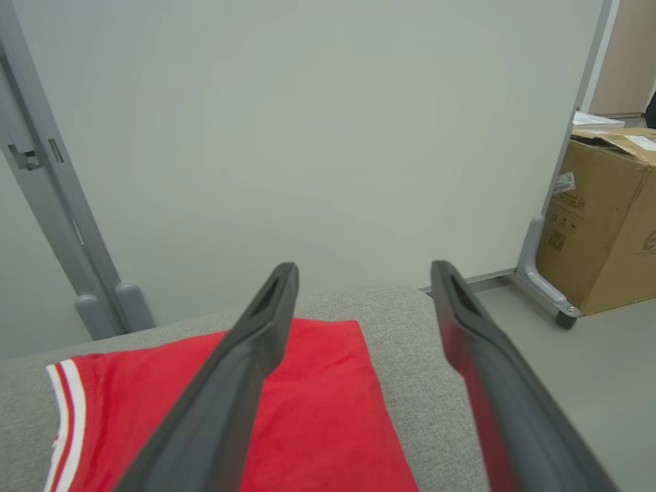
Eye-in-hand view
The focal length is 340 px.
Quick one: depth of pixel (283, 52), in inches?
19.8 inches.
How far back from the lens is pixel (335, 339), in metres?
0.238 metres.
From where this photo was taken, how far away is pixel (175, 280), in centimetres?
63.9 centimetres.
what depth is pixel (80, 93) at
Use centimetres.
46.9 centimetres.
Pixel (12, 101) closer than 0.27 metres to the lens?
No.
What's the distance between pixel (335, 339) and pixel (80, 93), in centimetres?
49.6 centimetres.
